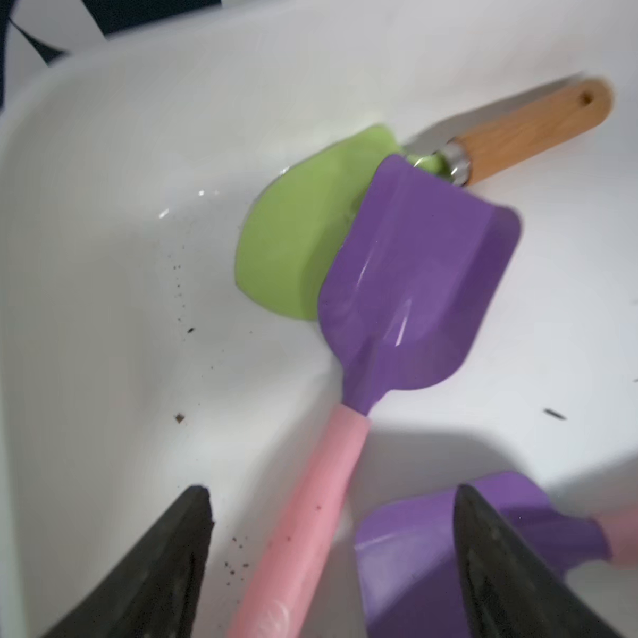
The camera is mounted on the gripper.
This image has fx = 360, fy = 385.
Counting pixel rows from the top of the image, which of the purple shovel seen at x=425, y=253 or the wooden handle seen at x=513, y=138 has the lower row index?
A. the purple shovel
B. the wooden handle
B
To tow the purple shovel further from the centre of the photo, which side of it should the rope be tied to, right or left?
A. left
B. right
B
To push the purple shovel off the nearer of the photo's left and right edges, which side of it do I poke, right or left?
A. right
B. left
B
